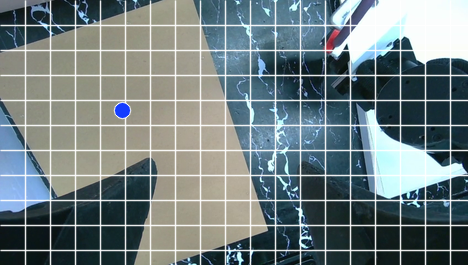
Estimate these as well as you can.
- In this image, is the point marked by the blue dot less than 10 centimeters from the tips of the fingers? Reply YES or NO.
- NO.
